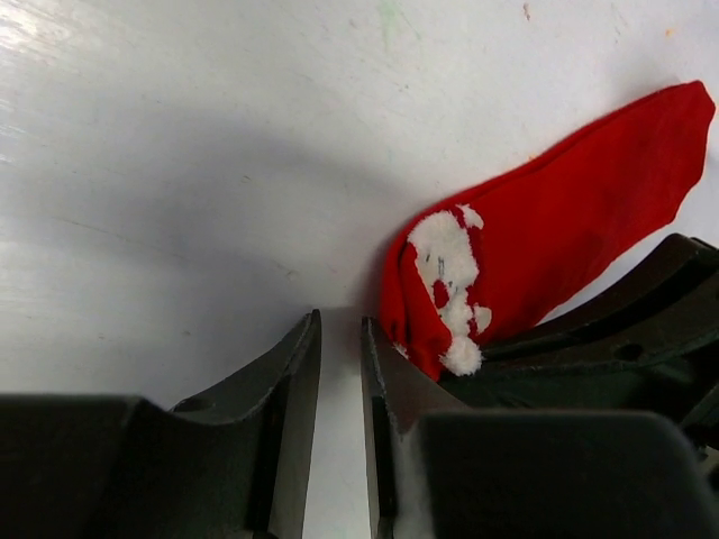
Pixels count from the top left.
Need to know if the small bright red fabric socks @ [551, 213] is further from the camera than pixel [498, 51]. True or false? Answer: True
Need to know if pixel [123, 24] is further from the camera than pixel [636, 195]. True or false? Answer: False
Need to know if pixel [512, 328] is further from the camera than pixel [565, 391]. True or false? Answer: True
Need to know if pixel [54, 286] is further from the camera than pixel [442, 199]. True or false? Answer: False
How far do you reckon the small bright red fabric socks @ [551, 213] is from pixel [565, 391]? Answer: Pixel [565, 391] lies at a distance from the small bright red fabric socks @ [551, 213] of about 7.9 centimeters.
